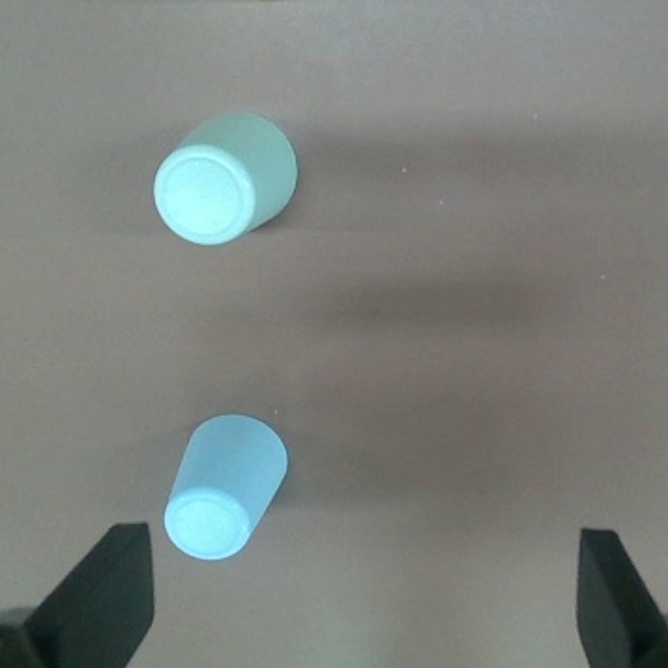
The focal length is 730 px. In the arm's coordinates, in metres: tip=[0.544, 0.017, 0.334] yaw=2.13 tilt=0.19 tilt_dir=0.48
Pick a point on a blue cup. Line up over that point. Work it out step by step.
Blue cup: at (231, 176)
Going straight down, the gripper lands at: (405, 218)
Error right in the image ≈ -0.091 m
Error up in the image ≈ 0.044 m
Image right, in the arm's axes = (cos(yaw), sin(yaw)) = (cos(2.13), sin(2.13)) = (-0.531, 0.848)
Image up, in the arm's axes = (-sin(yaw), cos(yaw)) = (-0.848, -0.531)
Move = error right * image right + error up * image up = -0.091 * (-0.531, 0.848) + 0.044 * (-0.848, -0.531) = (0.011, -0.101) m
Target = tip + move = (0.544, 0.017) + (0.011, -0.101) = (0.555, -0.084) m
Distance to move = sqrt(0.011^2 + (-0.101)^2) = 0.102 m
Already lined up (within 0.02 m)? 0.102 >= 0.02, so no
